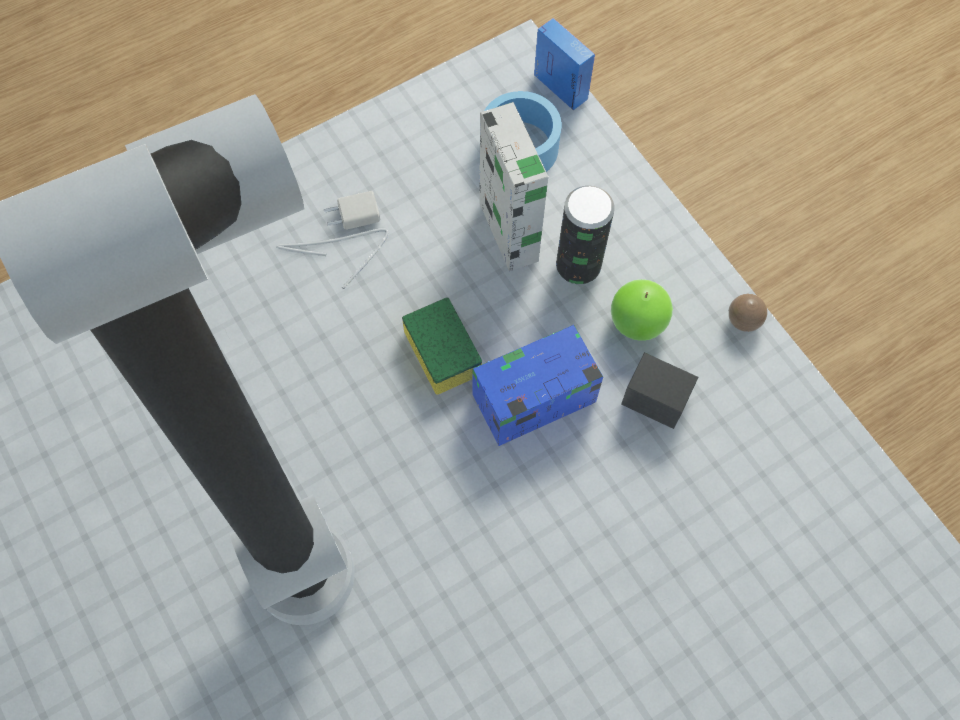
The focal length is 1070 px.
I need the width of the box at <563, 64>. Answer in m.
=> 0.08 m
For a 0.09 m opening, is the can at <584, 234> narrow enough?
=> yes
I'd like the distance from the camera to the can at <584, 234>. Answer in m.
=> 1.13 m
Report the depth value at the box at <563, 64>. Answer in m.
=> 1.28 m
